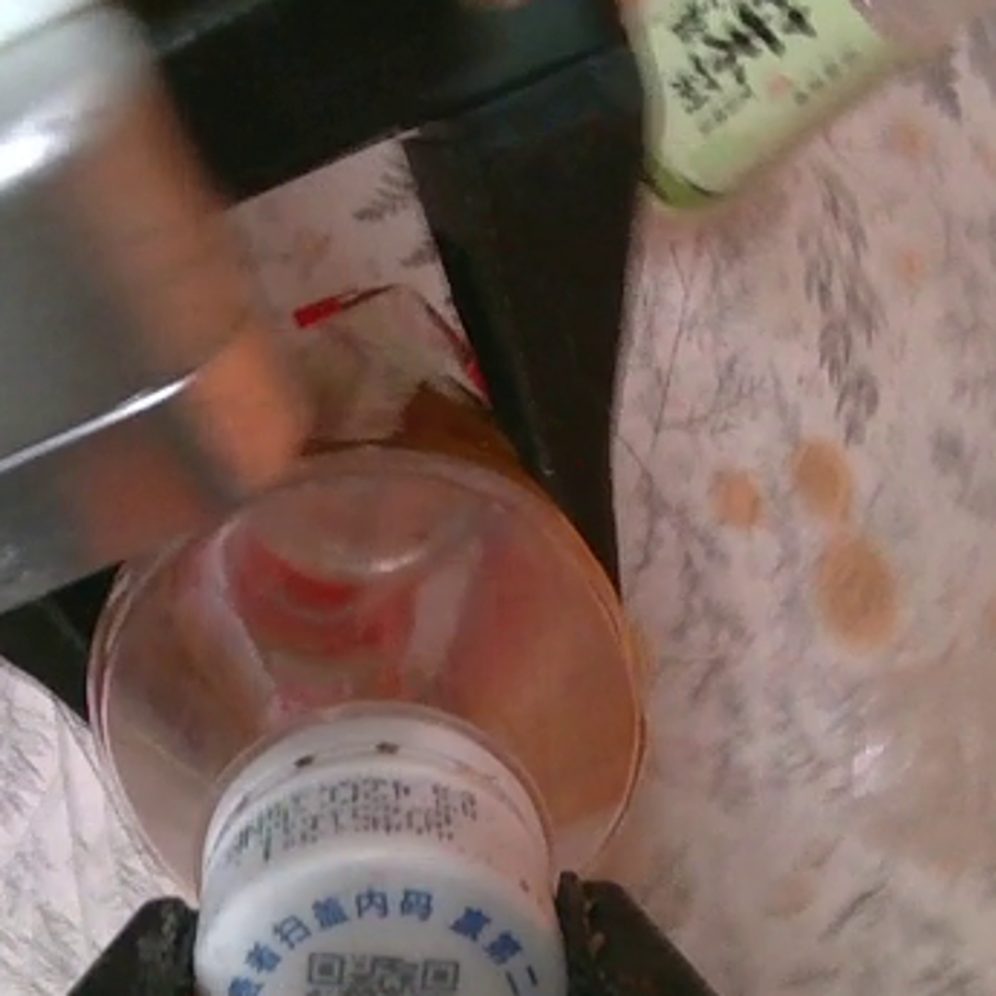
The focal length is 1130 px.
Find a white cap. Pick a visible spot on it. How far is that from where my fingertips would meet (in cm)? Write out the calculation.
Where the fingertips would meet: at (374, 947), depth ≈ 9.6 cm
White cap: at (382, 951), depth ≈ 8.0 cm
Ahead = object depth - fingertip depth = 8.0 - 9.6 = -1.6 cm
Right of the fingertips ≈ 0.0 cm
Down from the fingertips ≈ -0.5 cm
Straight-line distance = sqrt(ahead^2 + right^2 + down^2) = sqrt((-1.6)^2 + 0.0^2 + (-0.5)^2) = 1.7 cm
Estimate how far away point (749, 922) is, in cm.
34.0
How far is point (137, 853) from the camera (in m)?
0.279
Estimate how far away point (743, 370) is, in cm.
38.4
